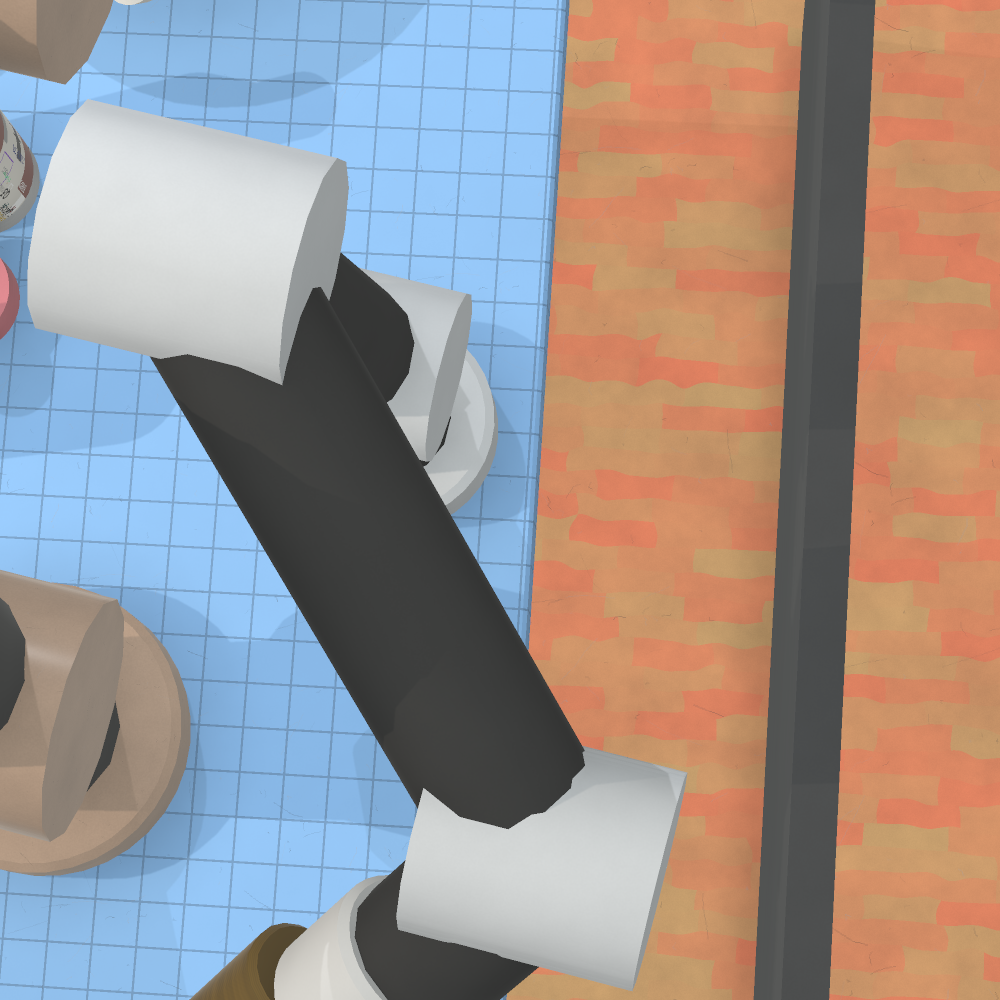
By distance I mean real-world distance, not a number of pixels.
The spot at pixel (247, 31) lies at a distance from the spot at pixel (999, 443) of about 3.4 ft.
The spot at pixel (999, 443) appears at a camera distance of 8.0 ft.
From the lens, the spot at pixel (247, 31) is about 5.1 ft away.
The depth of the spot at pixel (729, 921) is 7.8 ft.
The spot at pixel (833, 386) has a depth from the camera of 4.5 ft.
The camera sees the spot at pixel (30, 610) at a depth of 4.2 ft.
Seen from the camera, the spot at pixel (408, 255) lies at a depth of 5.0 ft.
